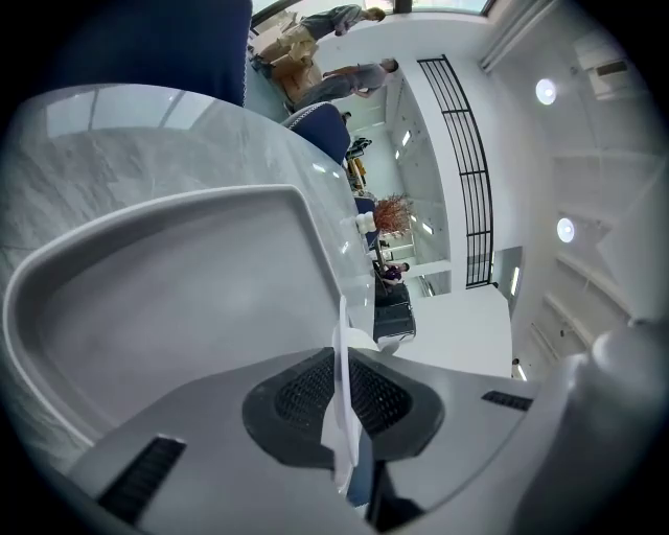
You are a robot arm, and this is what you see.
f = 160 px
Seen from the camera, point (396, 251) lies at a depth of 214.9 inches.
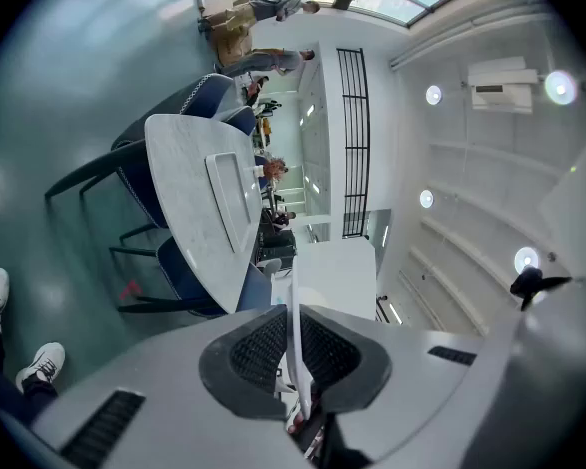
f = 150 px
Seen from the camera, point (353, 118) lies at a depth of 132.2 inches.
